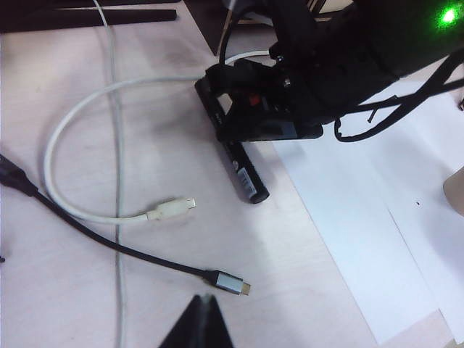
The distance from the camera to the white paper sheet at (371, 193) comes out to 13.3 in.
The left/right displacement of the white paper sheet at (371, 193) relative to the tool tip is 5.6 in right.
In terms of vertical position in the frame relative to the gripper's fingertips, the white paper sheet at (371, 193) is further up.
